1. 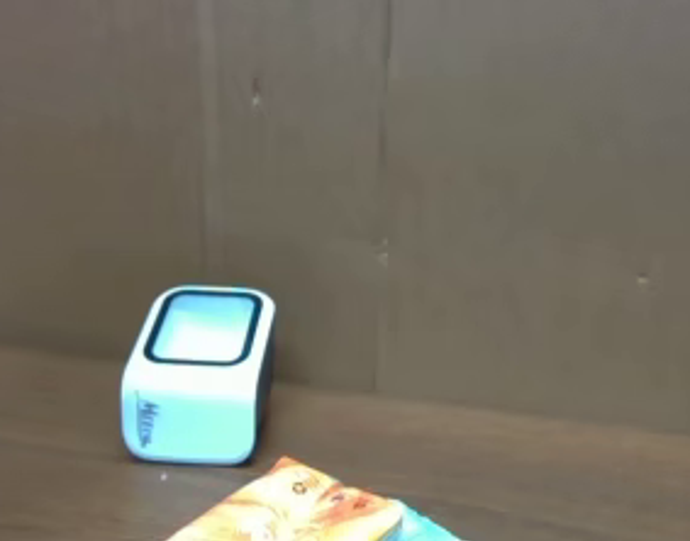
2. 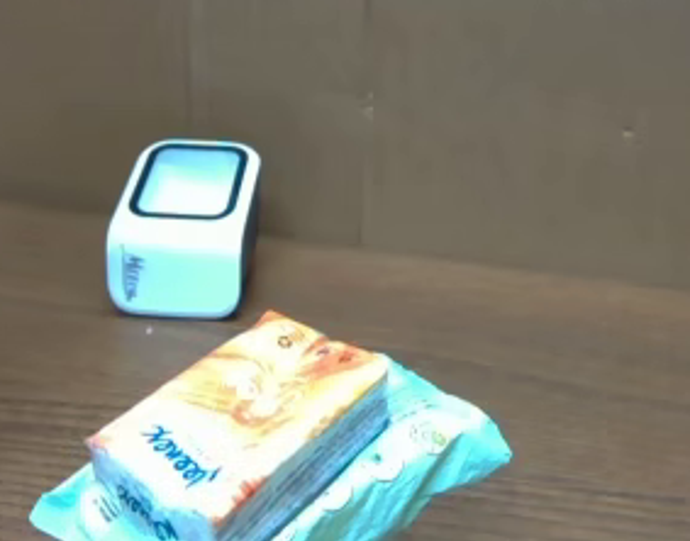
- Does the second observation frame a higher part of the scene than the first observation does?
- no
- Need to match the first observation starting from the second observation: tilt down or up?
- up
